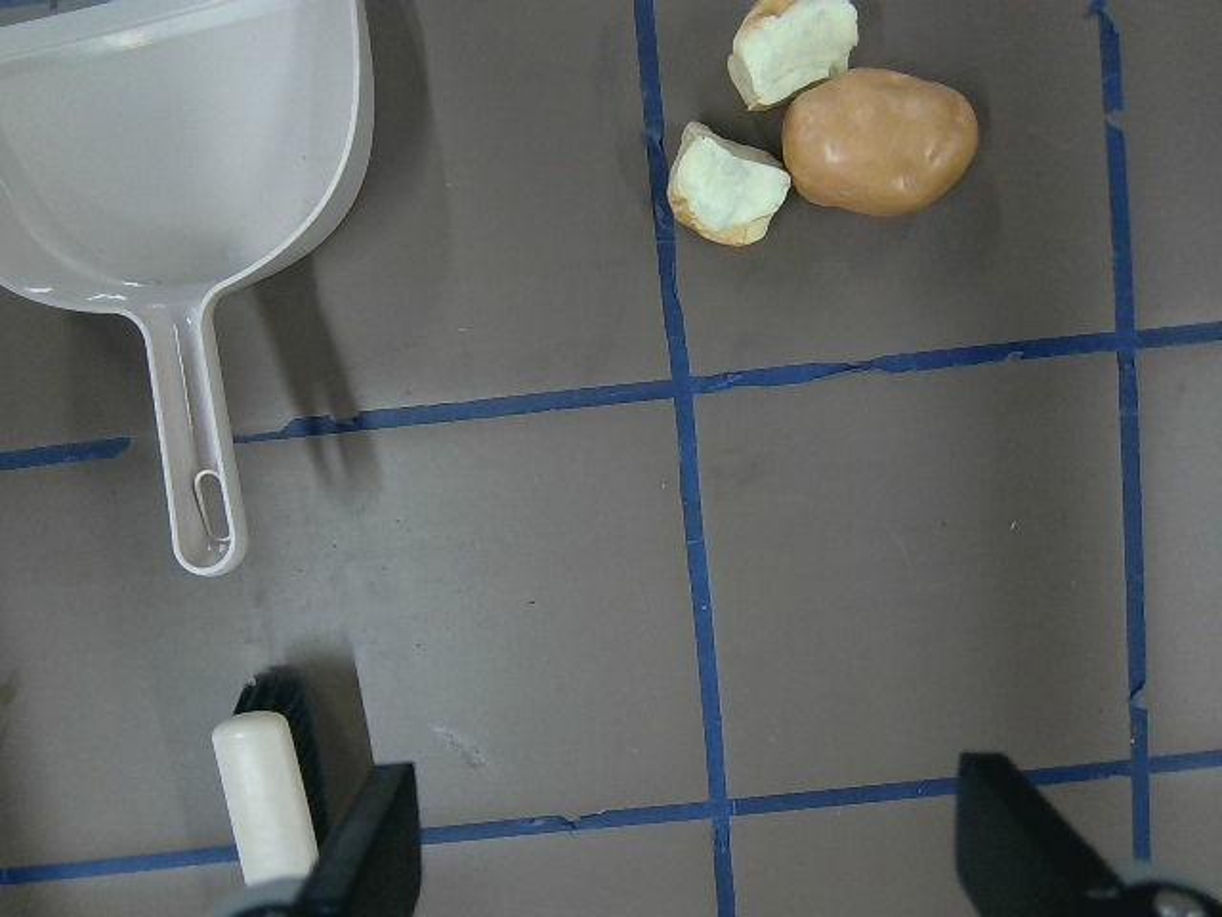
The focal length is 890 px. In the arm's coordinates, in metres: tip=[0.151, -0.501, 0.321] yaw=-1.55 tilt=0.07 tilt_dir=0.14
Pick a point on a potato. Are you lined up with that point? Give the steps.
Potato: pixel (881, 142)
Where the gripper would land: (644, 538)
Gap right in the image ≈ 0.117 m
Gap up in the image ≈ 0.195 m
Image right, in the arm's axes = (cos(yaw), sin(yaw)) = (cos(-1.55), sin(-1.55)) = (0.021, -1.000)
Image up, in the arm's axes = (-sin(yaw), cos(yaw)) = (1.000, 0.021)
Move = gap right × image right + gap up × image up = 0.117 × (0.021, -1.000) + 0.195 × (1.000, 0.021) = (0.197, -0.113) m
Goal = tip + move = (0.151, -0.501) + (0.197, -0.113) = (0.348, -0.614) m
Length of the move = √(0.197² + (-0.113)²) = 0.227 m
Lined up (within 0.02 m)? 0.227 ≥ 0.02, so no
